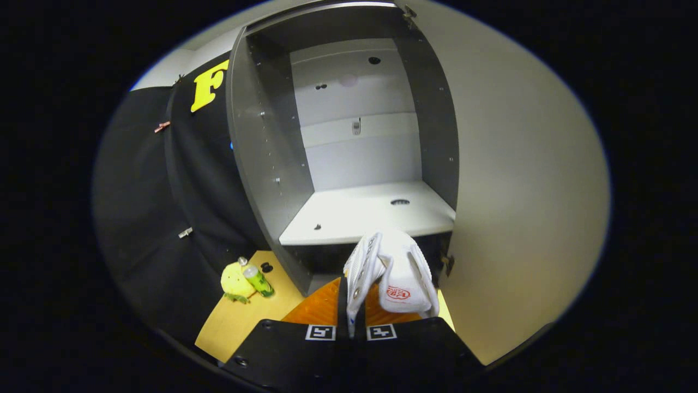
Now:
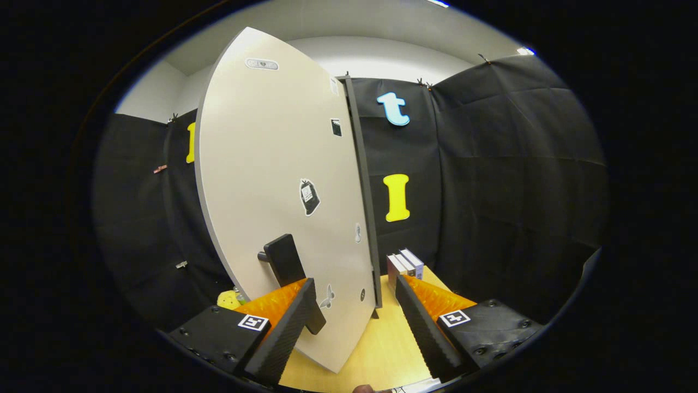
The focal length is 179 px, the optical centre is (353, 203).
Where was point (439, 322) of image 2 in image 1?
on the gripper
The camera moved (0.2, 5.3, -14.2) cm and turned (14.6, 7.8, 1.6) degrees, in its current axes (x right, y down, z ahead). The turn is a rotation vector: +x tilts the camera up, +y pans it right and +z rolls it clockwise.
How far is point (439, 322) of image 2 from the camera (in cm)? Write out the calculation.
Same point in image 1: it moves with the camera, so can't triangulate
Depth by eye ≈ 6.4 cm
